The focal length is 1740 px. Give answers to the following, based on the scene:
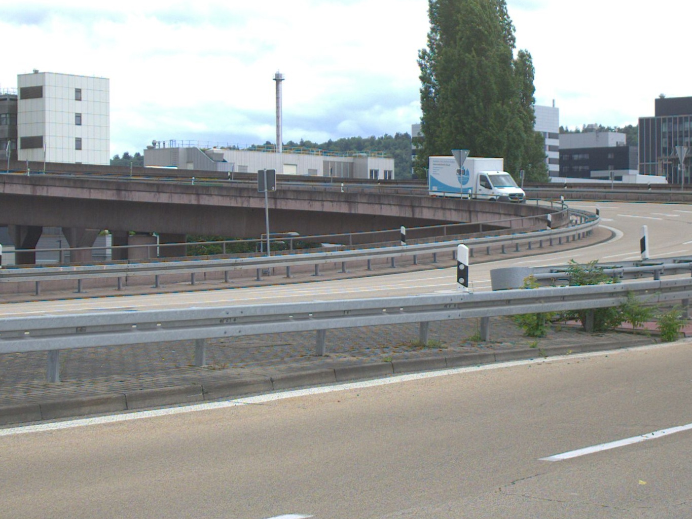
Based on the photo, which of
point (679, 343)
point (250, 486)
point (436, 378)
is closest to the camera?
point (250, 486)

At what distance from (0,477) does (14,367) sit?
19.7ft

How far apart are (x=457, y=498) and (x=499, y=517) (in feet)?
2.33

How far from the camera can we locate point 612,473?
37.7ft

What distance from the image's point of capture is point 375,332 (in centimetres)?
2179

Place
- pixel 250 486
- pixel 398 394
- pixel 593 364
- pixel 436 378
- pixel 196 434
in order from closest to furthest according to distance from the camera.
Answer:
pixel 250 486
pixel 196 434
pixel 398 394
pixel 436 378
pixel 593 364

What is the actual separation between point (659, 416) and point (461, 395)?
2.15 metres

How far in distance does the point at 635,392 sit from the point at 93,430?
572 cm

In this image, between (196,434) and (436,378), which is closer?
(196,434)

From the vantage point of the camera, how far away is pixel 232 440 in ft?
42.3

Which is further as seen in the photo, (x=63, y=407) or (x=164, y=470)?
(x=63, y=407)

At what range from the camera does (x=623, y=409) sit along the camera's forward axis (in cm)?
1524

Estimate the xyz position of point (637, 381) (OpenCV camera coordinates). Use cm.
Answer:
(293, 122, 1753)

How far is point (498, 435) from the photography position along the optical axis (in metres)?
13.4

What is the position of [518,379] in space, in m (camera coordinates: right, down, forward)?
(1.76, 1.21, 17.74)

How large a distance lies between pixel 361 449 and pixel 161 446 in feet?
4.71

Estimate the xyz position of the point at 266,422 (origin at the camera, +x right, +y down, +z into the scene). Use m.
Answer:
(-0.64, 1.31, 14.02)

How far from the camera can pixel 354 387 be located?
660 inches

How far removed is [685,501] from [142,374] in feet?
23.4

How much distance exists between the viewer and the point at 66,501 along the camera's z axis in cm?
993

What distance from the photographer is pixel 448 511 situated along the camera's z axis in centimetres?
991

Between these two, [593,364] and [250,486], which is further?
[593,364]

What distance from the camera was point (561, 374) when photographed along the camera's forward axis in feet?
59.7
